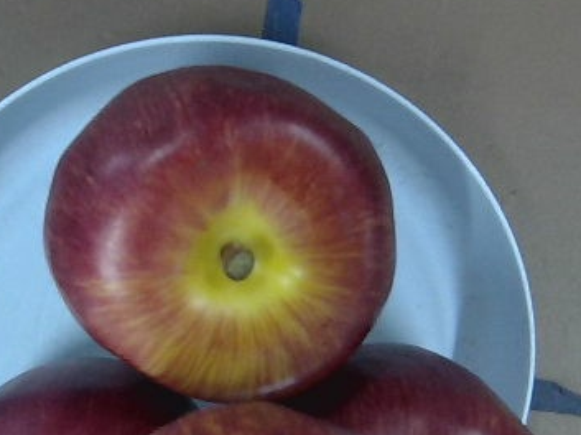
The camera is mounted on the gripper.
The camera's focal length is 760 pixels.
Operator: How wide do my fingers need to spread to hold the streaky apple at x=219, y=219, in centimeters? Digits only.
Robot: 7.3
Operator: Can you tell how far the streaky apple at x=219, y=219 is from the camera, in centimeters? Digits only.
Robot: 15.0
